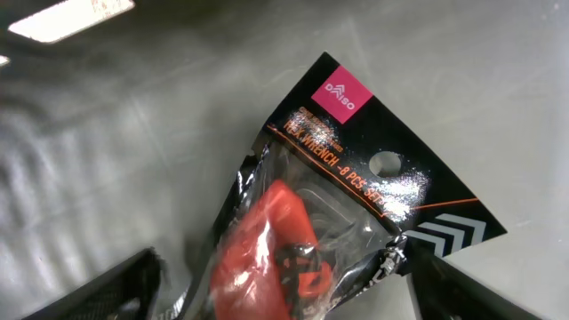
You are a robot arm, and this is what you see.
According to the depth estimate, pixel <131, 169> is 10.7 cm from the camera.
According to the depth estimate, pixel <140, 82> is 9.7 cm from the camera.
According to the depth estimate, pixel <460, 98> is 11.0 cm from the camera.
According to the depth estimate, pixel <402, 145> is 9.4 cm from the camera.
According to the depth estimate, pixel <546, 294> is 13.1 cm from the camera.
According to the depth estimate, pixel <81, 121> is 10.0 cm from the camera.
